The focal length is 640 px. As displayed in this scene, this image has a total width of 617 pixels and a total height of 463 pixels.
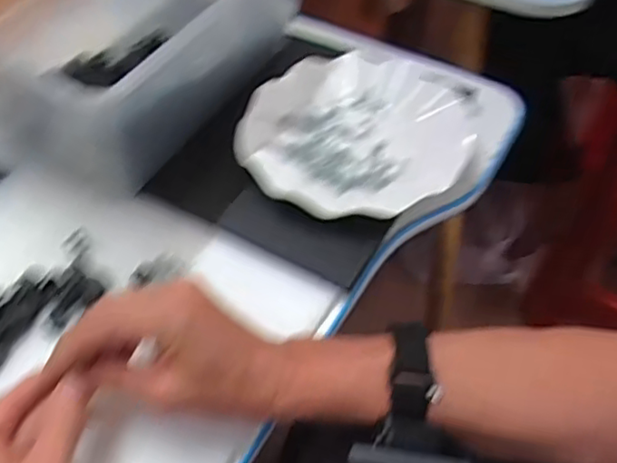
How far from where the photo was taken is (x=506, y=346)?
1.265ft

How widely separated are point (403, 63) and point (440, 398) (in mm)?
347

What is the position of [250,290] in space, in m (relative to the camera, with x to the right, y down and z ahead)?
(-0.045, 0.046, 0.506)

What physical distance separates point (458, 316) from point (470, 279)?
0.152 m

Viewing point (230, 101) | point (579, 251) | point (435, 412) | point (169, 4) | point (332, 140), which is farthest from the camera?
point (579, 251)

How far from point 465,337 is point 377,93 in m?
0.258

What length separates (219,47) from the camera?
579mm

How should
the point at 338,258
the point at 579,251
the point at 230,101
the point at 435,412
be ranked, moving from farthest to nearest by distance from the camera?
the point at 579,251 → the point at 230,101 → the point at 338,258 → the point at 435,412

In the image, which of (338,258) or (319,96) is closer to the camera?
(338,258)

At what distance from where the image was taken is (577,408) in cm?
36.5

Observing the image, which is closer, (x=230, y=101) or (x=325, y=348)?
(x=325, y=348)

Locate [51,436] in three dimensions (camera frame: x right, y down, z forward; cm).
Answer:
(-13.7, 10.9, 34.8)

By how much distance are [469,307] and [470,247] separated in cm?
14.2

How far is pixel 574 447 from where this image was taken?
365 mm

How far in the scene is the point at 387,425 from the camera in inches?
14.52

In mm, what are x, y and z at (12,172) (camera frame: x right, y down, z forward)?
(-244, -48, 532)

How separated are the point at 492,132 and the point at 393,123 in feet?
0.293

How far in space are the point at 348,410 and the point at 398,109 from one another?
28.0 cm

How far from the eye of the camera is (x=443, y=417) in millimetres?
375

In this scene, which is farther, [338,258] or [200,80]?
[200,80]

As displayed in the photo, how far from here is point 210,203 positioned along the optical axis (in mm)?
644

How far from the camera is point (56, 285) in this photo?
1.552ft

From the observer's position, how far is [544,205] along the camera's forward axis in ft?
3.465
